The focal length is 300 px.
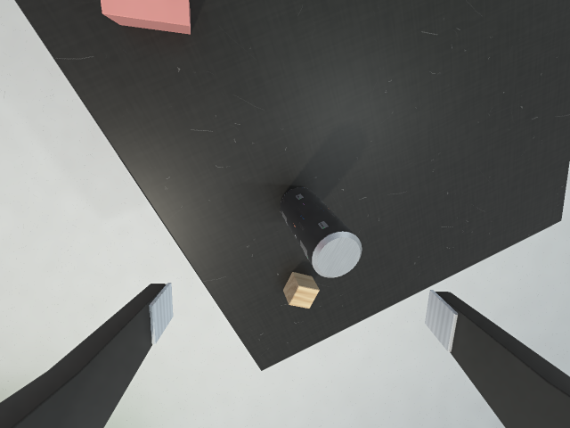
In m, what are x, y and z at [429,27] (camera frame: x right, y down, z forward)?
(0.172, -0.222, 0.356)

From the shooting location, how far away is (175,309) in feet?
4.823

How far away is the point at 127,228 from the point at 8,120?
51.7 cm

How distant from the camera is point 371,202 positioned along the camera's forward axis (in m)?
0.440

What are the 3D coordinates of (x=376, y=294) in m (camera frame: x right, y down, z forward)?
(0.159, 0.141, 0.524)

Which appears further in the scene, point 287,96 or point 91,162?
point 91,162

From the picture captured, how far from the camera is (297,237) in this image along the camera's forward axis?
32.8 centimetres

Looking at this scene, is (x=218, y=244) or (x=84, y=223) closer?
(x=218, y=244)

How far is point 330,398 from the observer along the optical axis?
83.51 inches

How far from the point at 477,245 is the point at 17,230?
1.483 meters

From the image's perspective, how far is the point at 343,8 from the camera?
32.4cm

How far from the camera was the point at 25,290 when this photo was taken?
48.65 inches

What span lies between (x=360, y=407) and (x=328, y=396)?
14.28 inches

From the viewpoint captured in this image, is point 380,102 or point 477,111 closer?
point 380,102

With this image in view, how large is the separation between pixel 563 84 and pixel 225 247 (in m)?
0.546

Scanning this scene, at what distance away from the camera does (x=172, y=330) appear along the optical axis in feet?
4.972

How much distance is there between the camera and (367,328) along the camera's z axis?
1911 millimetres
